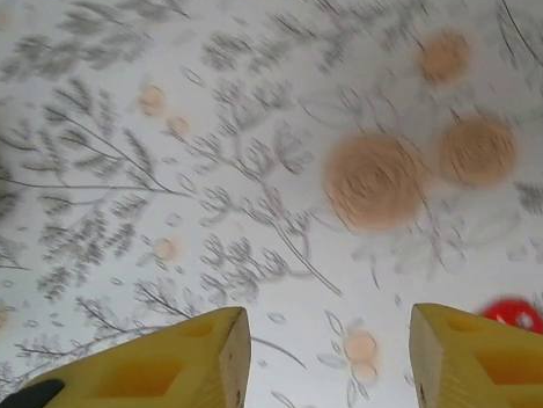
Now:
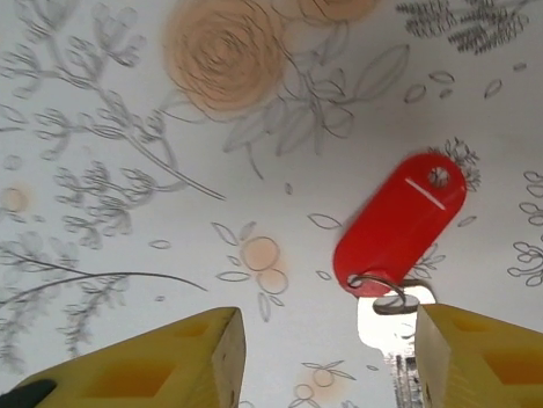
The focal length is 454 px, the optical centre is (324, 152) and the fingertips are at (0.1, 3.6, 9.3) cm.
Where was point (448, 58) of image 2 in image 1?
out of view
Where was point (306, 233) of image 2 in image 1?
[403, 341]
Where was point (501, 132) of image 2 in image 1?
out of view
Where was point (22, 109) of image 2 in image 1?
[196, 182]
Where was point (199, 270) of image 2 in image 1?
[303, 348]
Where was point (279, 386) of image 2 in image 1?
out of view
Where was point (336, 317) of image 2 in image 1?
out of view
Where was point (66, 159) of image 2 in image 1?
[219, 229]
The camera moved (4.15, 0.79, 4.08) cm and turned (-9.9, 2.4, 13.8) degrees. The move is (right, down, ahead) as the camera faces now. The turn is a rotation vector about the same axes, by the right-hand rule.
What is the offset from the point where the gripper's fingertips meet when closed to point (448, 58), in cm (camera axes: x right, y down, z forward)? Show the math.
In image 1: out of view, so can't triangulate
Depth ≈ 12.8 cm
Right of the camera = (x - centre x) · depth / focal length = (448 - 324) · 12.8 / 454 = 3.5 cm
Down from the camera = (y - centre y) · depth / focal length = (58 - 152) · 12.8 / 454 = -2.7 cm
From the fingertips = (right, down, depth) - fingertips = (3.5, -2.7, 12.8) - (0.1, 3.6, 9.3) = (3.4, -6.3, 3.5) cm
Would closing now pinch that exact spot? no
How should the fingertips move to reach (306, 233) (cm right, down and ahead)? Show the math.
In image 1: (403, 341)
Lens distortion: small
Corrected for the turn = (403, 341) rotated by (9.9, -2.4, -13.8) degrees = (411, 234)
Disparity in x = 411 - 306 = 105 px
Pixels from centre = 411 - 324 = 87 px
Depth = (focal length · move right - pixels from centre · move ahead) / disparity = (454 · 4.15 - 87 · 4.08) / 105 = (1884.1 - 354.96) / 105 = 1529.14 / 105 = 14.6 cm
Right of the camera = (x - centre x) · depth / focal length = (306 - 324) · 14.6 / 454 = -0.6 cm
Down from the camera = (y - centre y) · depth / focal length = (233 - 152) · 14.6 / 454 = 2.6 cm
From the fingertips = (right, down, depth) - fingertips = (-0.6, 2.6, 14.6) - (0.1, 3.6, 9.3) = (-0.7, -1.0, 5.3) cm
Would closing now pinch that exact spot? no
